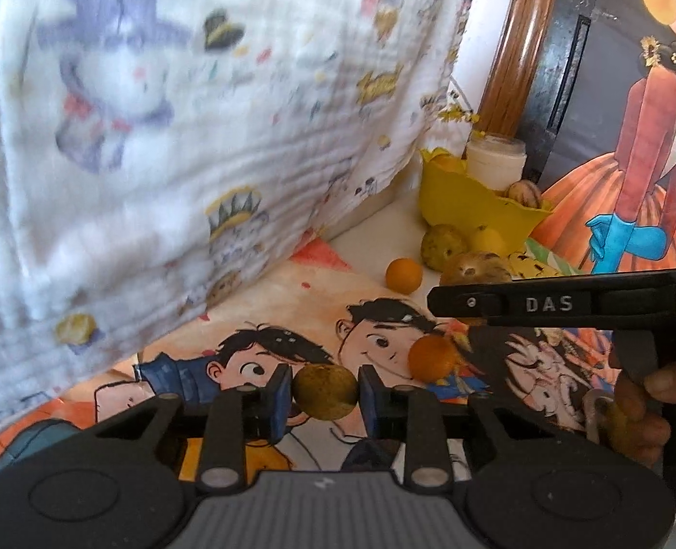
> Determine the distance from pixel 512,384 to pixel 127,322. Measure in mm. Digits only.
268
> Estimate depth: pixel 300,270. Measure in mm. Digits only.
290
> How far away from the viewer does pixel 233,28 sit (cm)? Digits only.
9.2
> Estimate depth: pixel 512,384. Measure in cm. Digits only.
25.3
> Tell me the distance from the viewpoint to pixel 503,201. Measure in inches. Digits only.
14.9
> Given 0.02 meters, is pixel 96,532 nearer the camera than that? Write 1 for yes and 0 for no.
0
